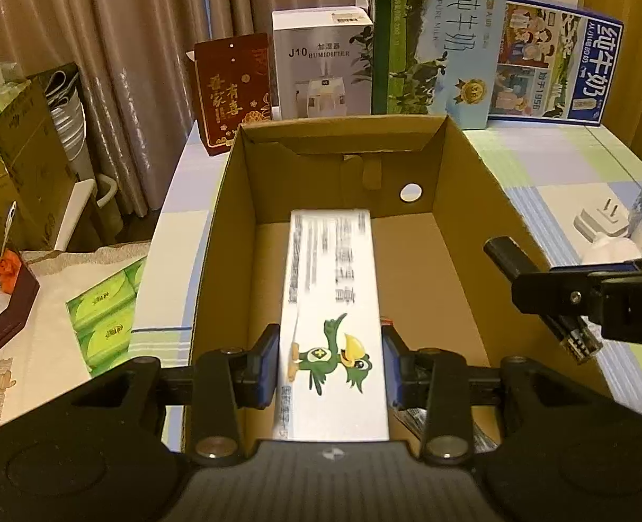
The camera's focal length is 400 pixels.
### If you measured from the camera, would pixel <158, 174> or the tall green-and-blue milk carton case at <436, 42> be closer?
The tall green-and-blue milk carton case at <436, 42>

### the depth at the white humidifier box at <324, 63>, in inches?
19.4 inches

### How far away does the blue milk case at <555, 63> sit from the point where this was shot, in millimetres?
539 millimetres

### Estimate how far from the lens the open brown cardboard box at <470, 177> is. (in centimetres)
33.3 centimetres

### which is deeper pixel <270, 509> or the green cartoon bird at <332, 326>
The green cartoon bird at <332, 326>

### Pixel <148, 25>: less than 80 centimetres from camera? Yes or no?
No

